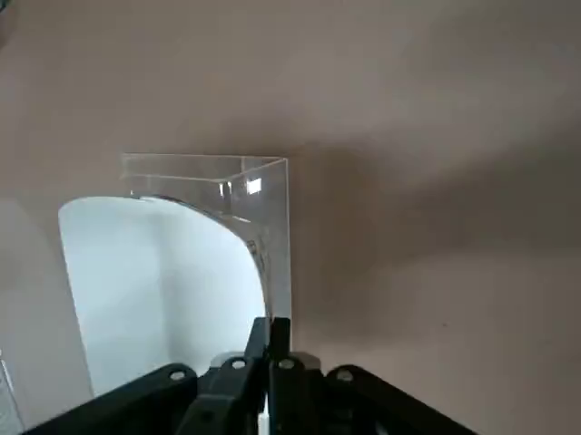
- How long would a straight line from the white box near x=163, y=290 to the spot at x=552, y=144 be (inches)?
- 8.5 in
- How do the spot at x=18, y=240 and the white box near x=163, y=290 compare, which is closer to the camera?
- the white box near x=163, y=290
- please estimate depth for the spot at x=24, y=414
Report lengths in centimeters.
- 52.6 cm
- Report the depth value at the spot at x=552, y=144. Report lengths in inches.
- 7.0 in
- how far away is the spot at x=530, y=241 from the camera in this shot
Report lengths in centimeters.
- 19.4 cm
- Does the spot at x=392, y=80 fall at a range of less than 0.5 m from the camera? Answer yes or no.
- yes
